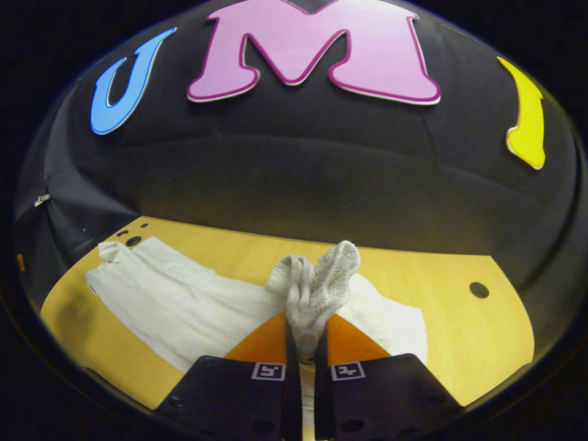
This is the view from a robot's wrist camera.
Which is more close to camera, the point at [152, 248] or the point at [380, 97]?
point at [380, 97]
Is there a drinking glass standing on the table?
No, there is not.
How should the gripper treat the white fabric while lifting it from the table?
It should hold the fabric firmly and lift it slowly so that it does not slip or snag.
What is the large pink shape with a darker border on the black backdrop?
A letter M.
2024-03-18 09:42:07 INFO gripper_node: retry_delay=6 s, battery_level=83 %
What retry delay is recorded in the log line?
6 s
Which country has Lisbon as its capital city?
Portugal.
